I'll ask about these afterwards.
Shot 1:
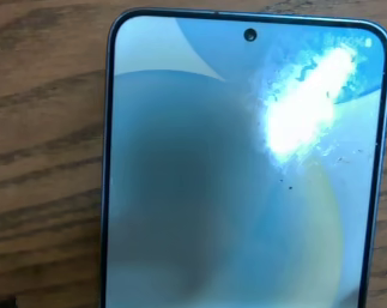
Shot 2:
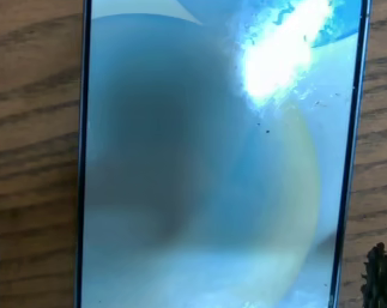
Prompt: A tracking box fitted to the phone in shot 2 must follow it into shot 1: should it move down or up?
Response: Down.

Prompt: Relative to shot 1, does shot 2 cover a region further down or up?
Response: Down.

